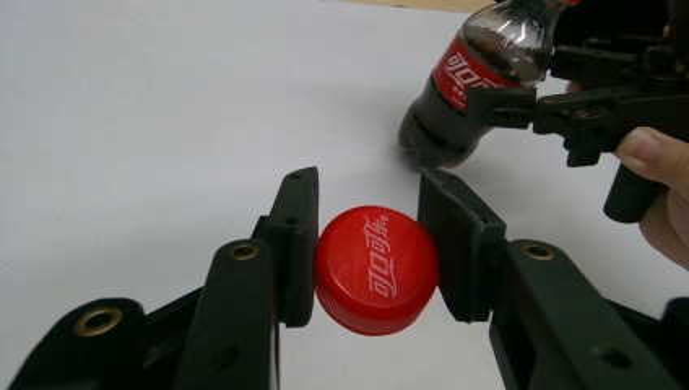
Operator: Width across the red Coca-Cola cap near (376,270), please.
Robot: Approx. 0.031 m.
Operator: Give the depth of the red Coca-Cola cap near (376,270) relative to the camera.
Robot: Approx. 0.086 m.
